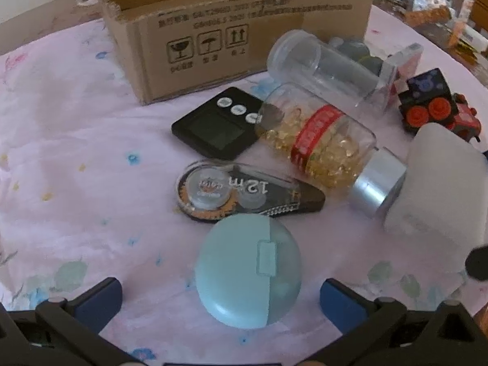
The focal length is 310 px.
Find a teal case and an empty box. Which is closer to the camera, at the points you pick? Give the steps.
Teal case: at (248, 271), depth ≈ 13.3 cm
Empty box: at (234, 20), depth ≈ 20.0 cm
Depths: 13.3 < 20.0
Closer to the camera: teal case
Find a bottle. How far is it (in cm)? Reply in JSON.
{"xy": [328, 142], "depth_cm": 16.0}
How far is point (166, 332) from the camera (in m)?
0.14
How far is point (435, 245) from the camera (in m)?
0.14
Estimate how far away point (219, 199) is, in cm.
17.1
